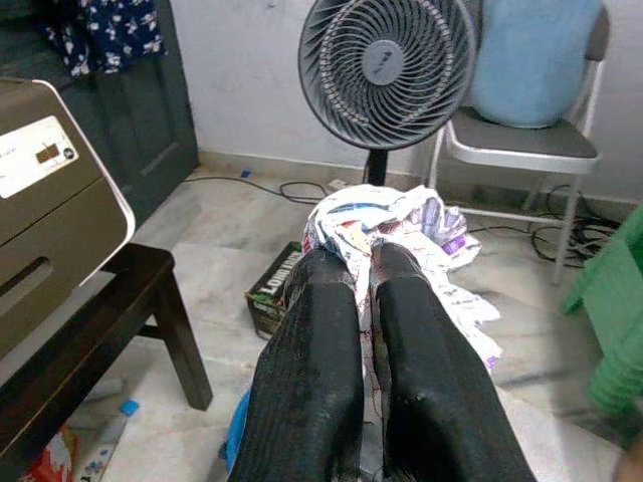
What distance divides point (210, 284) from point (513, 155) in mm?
878

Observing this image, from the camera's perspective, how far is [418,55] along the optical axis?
581mm

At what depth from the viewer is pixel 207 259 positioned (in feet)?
4.051

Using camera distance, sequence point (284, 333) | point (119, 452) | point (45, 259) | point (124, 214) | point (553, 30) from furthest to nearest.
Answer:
point (553, 30) → point (119, 452) → point (124, 214) → point (45, 259) → point (284, 333)

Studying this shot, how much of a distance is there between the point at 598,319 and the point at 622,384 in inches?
6.20

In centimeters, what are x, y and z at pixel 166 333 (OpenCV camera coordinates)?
(-27.8, 17.4, 71.9)

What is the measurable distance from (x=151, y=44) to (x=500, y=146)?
39.57 inches

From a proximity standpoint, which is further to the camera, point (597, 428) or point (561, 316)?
point (561, 316)

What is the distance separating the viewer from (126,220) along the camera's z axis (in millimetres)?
518

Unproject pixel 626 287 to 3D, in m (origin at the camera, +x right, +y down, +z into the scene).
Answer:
(0.660, 0.112, 0.874)

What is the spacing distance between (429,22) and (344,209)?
57.2 cm

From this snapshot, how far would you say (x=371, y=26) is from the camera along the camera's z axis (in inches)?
22.74

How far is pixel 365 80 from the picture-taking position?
1.993 feet

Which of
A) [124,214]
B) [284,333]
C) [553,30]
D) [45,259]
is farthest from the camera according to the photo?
[553,30]

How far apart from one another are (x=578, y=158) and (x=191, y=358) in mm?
995

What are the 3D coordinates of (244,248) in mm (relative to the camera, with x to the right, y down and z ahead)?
(-245, 39, 1277)

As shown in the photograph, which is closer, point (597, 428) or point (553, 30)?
point (597, 428)

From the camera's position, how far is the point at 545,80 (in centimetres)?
108.5

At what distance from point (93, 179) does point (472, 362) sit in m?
0.514

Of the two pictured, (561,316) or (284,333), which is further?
(561,316)

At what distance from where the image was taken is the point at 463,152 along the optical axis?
1023 millimetres

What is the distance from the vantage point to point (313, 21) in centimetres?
58.3

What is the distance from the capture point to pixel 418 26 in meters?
0.570
